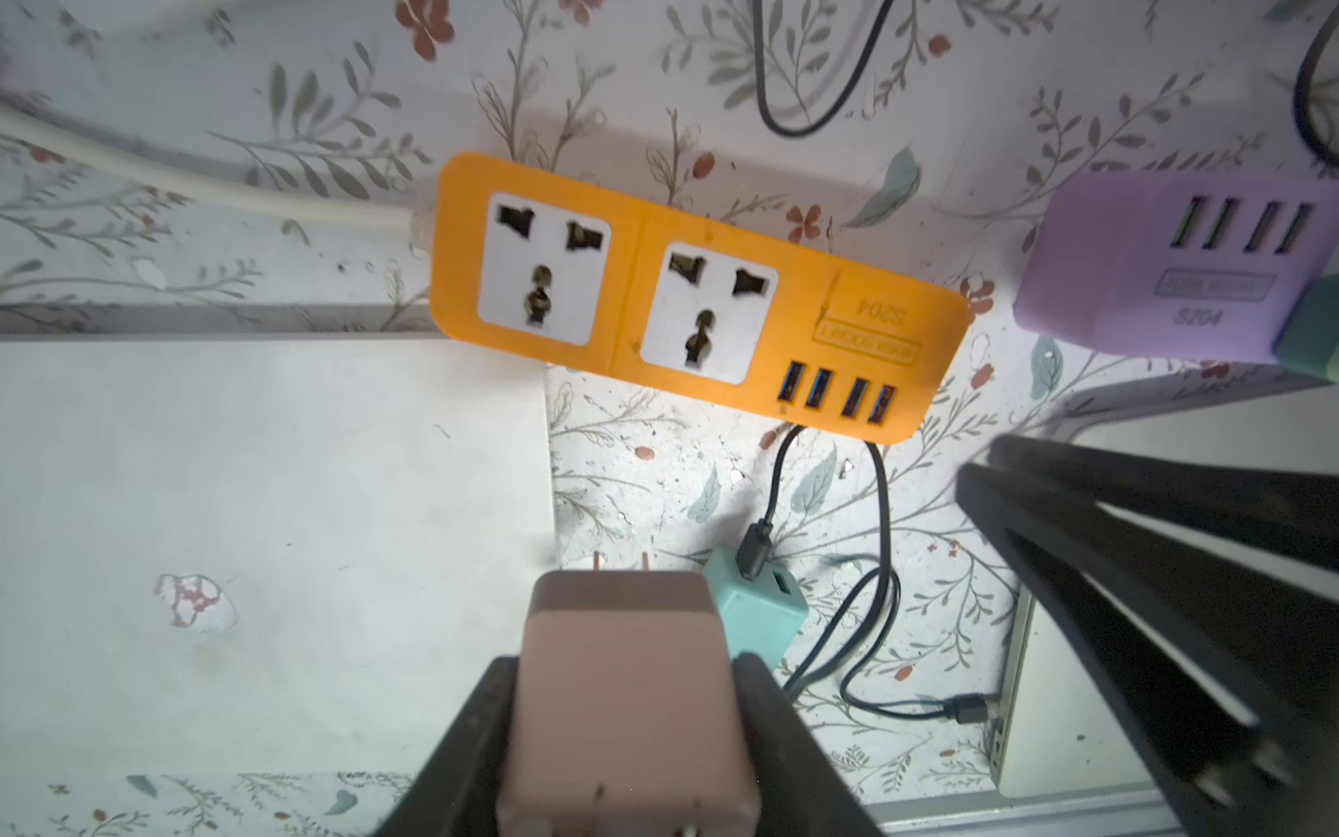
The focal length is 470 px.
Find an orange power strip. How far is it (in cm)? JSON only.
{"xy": [583, 277], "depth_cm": 13.0}
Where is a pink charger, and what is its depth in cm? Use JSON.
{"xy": [1174, 266], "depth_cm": 12.6}
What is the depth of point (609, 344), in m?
0.136
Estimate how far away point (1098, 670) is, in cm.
9.1
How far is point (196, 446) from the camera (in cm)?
17.0
